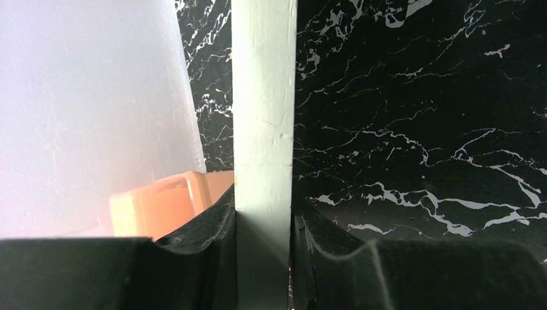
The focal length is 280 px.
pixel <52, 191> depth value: 0.513 m
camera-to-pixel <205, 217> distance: 0.098 m
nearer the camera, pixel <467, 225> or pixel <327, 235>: pixel <327, 235>
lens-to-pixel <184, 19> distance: 0.645 m
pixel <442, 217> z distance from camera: 0.275 m
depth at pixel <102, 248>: 0.032 m
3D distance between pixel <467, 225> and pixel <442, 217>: 0.021 m
